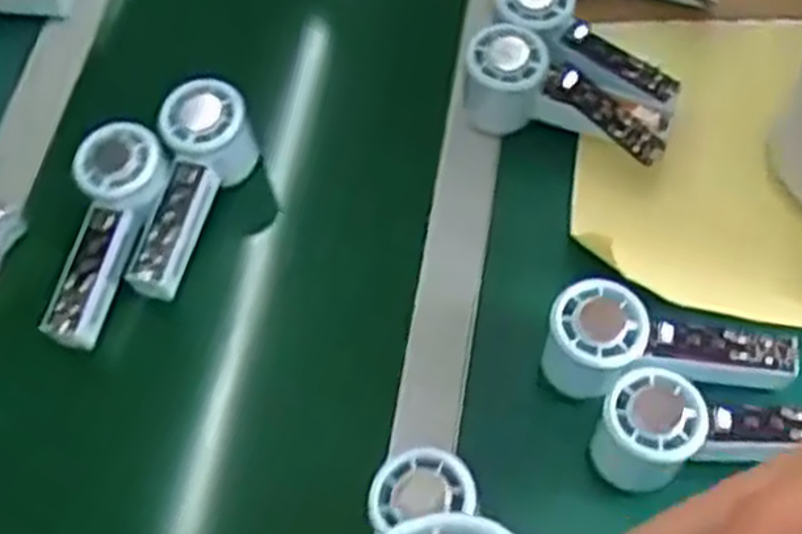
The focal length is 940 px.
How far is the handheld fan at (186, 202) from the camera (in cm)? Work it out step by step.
Edge pixels: (217, 78), (169, 301)
Actual size ~ 16.1 cm
Size in the image = sqrt((217 - 169)**2 + (301 - 78)**2) = 228 px
Depth = focal length * actual size / size in the image = 940 * 16.1 / 228 = 66.4 cm
